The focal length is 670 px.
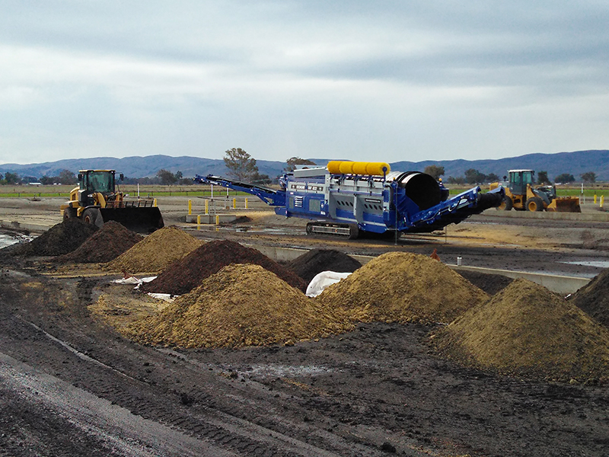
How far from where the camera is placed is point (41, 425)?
648cm

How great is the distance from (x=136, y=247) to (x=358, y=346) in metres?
10.4

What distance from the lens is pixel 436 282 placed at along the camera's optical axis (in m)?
12.2

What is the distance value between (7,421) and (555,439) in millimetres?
5233

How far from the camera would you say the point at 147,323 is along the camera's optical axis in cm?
1073

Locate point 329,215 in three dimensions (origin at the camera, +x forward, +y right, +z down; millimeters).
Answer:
(26531, 974, -524)

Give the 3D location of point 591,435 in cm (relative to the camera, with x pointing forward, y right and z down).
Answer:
(629, 267, 193)

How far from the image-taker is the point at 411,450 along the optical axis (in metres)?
5.85

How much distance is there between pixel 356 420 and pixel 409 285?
18.9 ft

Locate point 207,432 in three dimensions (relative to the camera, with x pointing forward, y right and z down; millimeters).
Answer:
(6234, -898, 1884)

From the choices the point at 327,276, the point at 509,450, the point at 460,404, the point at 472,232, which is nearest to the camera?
the point at 509,450

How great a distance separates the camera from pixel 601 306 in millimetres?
10625

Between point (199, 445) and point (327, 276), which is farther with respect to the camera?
point (327, 276)

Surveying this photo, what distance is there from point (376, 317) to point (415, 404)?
4.44 meters

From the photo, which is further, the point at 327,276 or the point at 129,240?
the point at 129,240

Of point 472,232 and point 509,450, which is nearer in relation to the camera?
point 509,450

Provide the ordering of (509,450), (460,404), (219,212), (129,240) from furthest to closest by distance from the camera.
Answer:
(219,212) → (129,240) → (460,404) → (509,450)

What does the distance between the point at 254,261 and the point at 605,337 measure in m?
7.99

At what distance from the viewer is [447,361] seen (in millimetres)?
9031

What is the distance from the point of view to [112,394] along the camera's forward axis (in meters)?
7.35

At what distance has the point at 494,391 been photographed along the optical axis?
7699 millimetres

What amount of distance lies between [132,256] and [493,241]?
1467cm

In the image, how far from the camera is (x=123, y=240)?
20.3 meters
